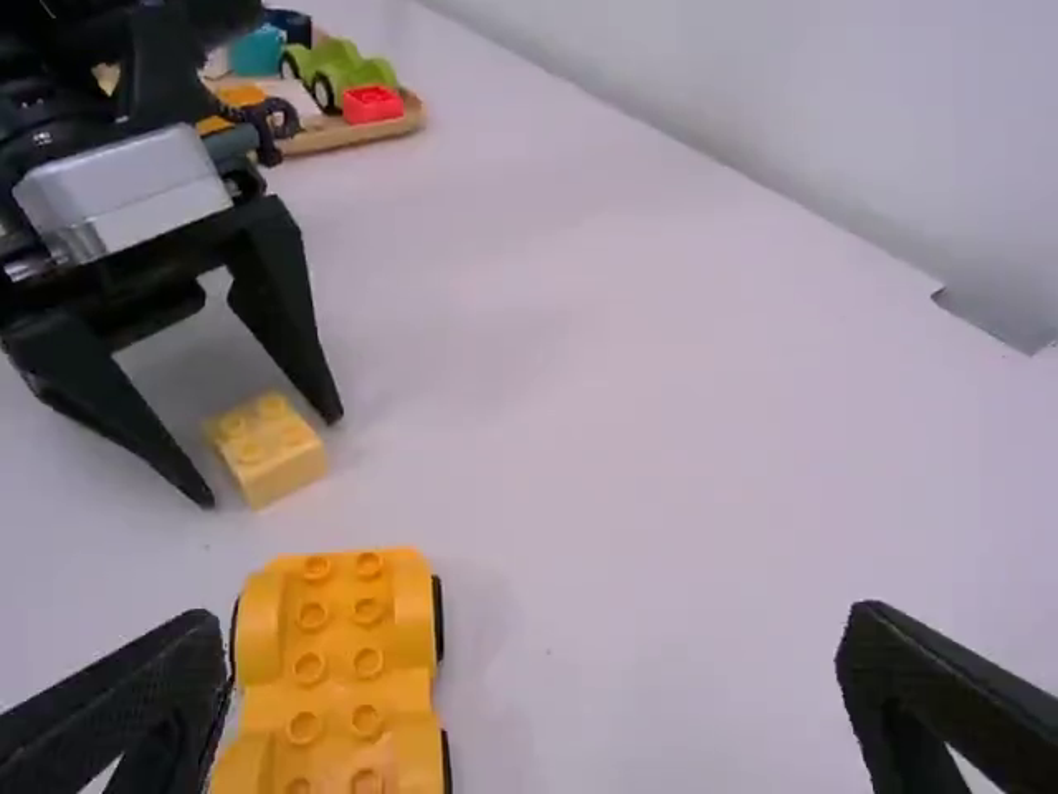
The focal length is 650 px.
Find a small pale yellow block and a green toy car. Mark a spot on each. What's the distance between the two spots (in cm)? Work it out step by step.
Small pale yellow block: at (270, 447), depth: about 24.0 cm
Green toy car: at (333, 66), depth: about 47.9 cm
Offset across the image: about 27.2 cm
Depth offset = 47.9 - 24.0 = 23.9 cm
Total distance = sqrt(offset across the image^2 + depth offset^2) = sqrt(27.2^2 + 23.9^2) = 36.2 cm
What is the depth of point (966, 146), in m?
0.398
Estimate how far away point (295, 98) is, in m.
0.467
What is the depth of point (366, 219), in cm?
39.6
